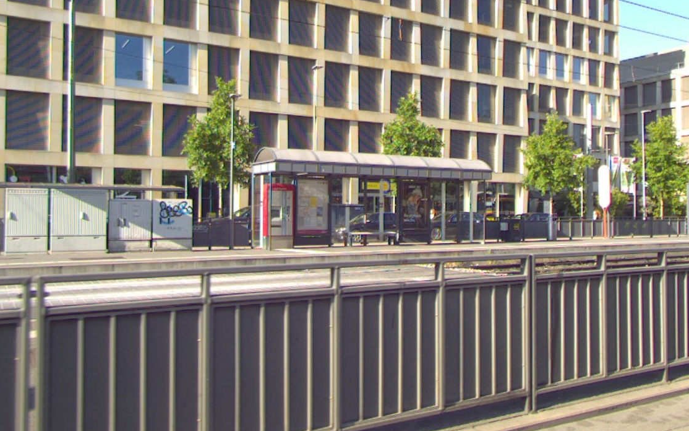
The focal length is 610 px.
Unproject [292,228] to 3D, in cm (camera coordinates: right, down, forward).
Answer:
(-171, 38, 1978)

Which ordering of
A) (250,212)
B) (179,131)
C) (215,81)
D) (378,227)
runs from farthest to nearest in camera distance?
(179,131)
(215,81)
(378,227)
(250,212)

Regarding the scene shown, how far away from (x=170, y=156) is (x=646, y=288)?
33496 mm

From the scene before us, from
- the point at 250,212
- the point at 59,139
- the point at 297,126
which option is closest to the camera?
the point at 250,212

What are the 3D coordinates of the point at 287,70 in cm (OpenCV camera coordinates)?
(-380, -914, 3971)

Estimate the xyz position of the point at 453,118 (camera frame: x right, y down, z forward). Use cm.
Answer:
(834, -711, 4659)

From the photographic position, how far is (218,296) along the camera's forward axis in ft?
33.2

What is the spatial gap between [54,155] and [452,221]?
21886 millimetres

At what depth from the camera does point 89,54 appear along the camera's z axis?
3330 centimetres

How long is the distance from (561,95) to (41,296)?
6802 cm

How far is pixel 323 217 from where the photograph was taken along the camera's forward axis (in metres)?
20.4

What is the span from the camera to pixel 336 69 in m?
41.5

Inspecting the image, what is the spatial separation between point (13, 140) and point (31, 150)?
1.04m

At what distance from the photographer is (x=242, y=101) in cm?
3770

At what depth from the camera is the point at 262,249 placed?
53.5ft

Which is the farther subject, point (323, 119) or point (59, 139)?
point (323, 119)

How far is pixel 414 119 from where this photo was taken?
36215 mm

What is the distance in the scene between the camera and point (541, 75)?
6712cm

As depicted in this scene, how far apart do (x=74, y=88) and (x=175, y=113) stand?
572 centimetres

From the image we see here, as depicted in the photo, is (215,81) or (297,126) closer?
(215,81)

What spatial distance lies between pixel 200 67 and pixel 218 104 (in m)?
8.04

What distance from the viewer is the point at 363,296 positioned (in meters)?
7.72

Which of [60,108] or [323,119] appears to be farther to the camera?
[323,119]
